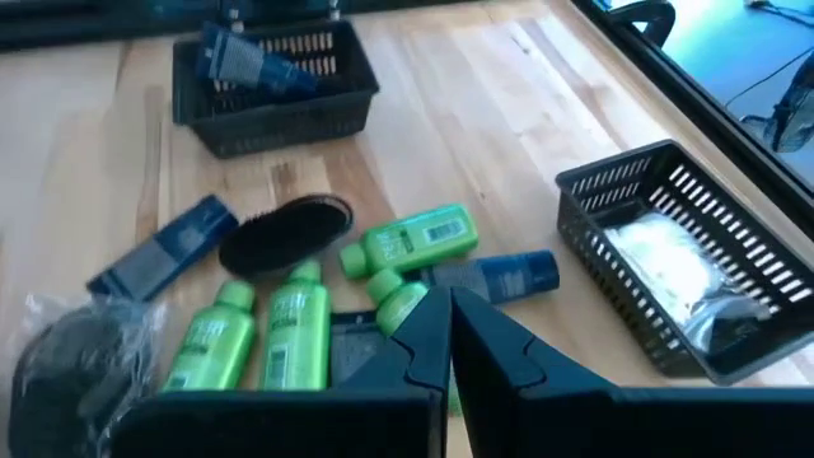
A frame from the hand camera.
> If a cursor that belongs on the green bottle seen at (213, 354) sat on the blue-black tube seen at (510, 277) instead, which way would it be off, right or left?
Right.
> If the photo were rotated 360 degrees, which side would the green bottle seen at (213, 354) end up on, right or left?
Left.
